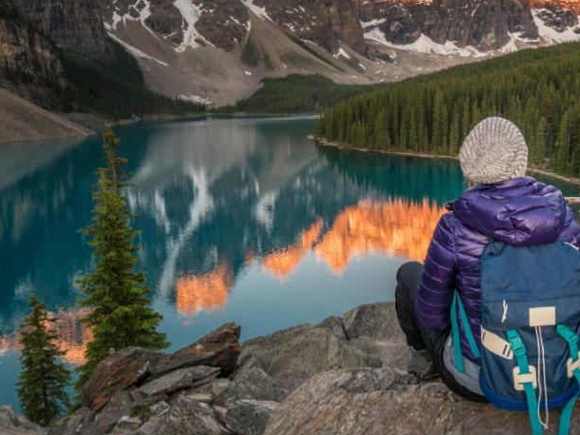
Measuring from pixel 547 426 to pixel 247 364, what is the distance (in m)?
11.4

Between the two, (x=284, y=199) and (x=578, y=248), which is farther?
(x=284, y=199)

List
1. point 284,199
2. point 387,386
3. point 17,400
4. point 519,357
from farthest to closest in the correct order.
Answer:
1. point 284,199
2. point 17,400
3. point 387,386
4. point 519,357

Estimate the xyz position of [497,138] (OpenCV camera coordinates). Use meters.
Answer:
(1.66, -0.63, 4.06)

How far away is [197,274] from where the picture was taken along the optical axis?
43195 mm

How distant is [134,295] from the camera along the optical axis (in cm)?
2122

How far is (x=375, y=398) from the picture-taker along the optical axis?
5.19 m

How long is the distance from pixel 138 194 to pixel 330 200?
24.2 metres

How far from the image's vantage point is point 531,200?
371 centimetres

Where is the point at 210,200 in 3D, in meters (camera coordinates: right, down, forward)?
(-9.64, -2.28, 70.25)

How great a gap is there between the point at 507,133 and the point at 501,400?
2.06 metres

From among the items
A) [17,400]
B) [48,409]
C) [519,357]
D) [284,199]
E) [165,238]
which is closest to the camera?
[519,357]

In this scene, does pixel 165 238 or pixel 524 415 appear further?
pixel 165 238

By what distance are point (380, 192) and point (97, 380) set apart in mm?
59727

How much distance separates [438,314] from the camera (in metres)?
4.32

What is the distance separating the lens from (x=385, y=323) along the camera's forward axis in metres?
19.3

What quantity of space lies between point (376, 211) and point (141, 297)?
4191cm

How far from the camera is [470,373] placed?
4253mm

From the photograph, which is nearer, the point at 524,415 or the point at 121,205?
the point at 524,415

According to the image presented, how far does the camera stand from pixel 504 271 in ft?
12.1

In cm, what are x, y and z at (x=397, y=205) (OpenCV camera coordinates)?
(1313, -150, 6365)

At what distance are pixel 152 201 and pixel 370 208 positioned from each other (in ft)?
86.8

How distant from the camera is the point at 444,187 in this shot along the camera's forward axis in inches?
2755
